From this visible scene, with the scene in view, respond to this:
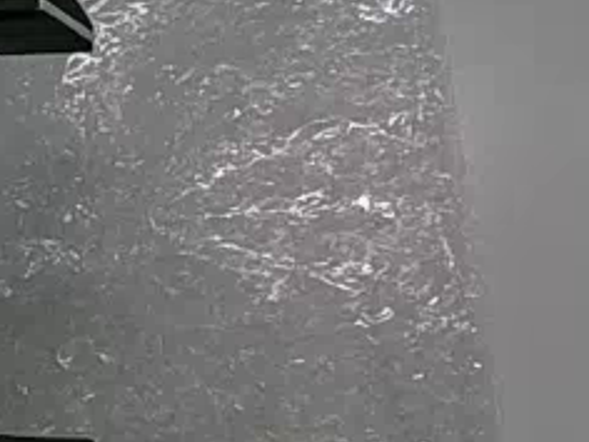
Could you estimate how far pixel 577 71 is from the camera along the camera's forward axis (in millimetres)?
227

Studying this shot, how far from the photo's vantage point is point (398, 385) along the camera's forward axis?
188mm

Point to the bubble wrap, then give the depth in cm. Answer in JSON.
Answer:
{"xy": [290, 218], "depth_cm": 19.6}

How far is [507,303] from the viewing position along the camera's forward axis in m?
0.20

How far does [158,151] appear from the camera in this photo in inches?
7.81

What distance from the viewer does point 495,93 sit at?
8.78 inches

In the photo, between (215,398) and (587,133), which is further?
(587,133)

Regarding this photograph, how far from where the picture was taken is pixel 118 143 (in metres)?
0.20

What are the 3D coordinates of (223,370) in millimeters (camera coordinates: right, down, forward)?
(-24, 51, 186)

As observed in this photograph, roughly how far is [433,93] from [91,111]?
126 mm

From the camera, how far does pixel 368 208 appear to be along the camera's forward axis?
0.20 m

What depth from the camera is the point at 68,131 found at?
0.20 m

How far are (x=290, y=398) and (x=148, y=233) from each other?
0.246 feet

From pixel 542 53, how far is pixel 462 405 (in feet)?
0.50

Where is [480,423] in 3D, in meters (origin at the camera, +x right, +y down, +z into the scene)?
(0.068, 0.075, 0.190)

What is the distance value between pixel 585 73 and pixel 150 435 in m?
0.23
